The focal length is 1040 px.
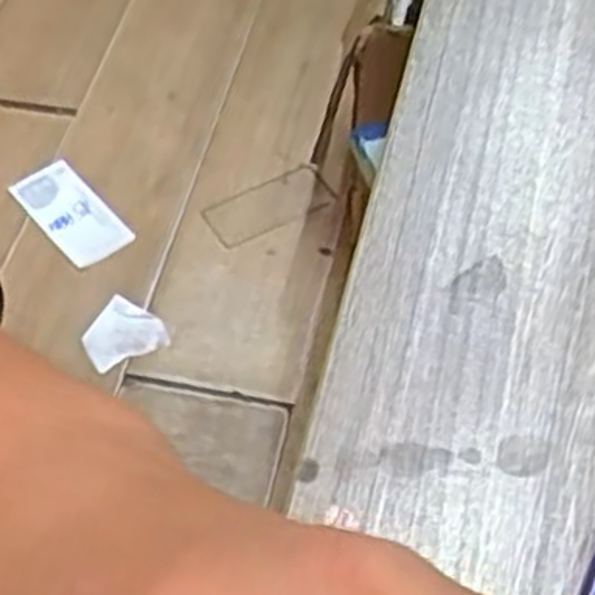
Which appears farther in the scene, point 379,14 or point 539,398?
point 379,14

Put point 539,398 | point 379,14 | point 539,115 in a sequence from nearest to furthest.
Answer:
point 539,398 < point 539,115 < point 379,14

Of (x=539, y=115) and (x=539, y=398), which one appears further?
(x=539, y=115)

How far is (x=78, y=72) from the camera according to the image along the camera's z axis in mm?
1435

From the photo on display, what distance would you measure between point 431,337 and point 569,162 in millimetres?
65

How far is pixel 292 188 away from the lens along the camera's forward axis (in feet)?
4.132

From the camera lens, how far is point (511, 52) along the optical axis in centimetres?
29.6

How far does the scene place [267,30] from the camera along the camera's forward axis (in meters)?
1.363

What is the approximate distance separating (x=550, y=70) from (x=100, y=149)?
3.494ft

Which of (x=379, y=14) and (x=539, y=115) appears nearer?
(x=539, y=115)

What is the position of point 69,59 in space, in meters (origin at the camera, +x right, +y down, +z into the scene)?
(-0.319, -0.330, 1.447)

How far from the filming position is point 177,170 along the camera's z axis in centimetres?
129.2

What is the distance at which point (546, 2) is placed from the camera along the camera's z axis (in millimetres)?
307

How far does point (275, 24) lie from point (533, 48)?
1121 mm

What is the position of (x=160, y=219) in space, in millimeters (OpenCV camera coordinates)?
(-163, -92, 1234)

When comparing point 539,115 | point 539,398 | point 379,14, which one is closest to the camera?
point 539,398

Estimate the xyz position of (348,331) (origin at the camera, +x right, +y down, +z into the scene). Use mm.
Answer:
(12, 8, 239)

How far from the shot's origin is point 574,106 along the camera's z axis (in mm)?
283

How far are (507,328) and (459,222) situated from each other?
3.3 cm

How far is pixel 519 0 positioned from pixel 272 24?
1.101m

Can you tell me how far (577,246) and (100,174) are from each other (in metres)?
1.067

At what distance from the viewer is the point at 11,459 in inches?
7.05

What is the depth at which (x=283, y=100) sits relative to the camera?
4.441 ft
